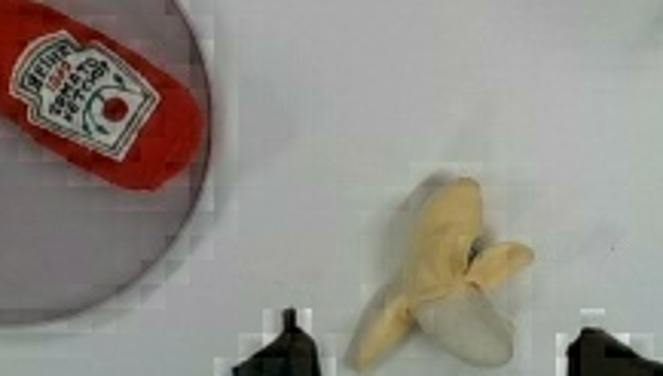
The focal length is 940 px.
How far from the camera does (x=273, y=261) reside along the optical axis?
22.12 inches

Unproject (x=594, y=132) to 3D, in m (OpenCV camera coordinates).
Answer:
(0.155, -0.033, 0.575)

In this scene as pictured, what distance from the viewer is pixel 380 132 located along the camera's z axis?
1.856 feet

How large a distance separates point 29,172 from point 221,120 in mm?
118

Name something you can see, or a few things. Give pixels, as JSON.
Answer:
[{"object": "banana", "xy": [447, 270]}]

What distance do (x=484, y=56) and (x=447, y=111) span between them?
0.129 feet

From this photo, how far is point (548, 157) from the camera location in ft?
1.878

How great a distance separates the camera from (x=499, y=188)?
0.570 meters

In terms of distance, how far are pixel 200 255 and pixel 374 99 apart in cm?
14.0

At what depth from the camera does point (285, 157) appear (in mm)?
567

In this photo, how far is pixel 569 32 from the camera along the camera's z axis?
0.576m

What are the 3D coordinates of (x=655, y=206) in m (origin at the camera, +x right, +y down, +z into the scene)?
(0.192, 0.011, 0.578)

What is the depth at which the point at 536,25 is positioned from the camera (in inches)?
22.63

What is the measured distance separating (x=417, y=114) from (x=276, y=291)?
0.135 metres

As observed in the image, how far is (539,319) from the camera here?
57.2cm
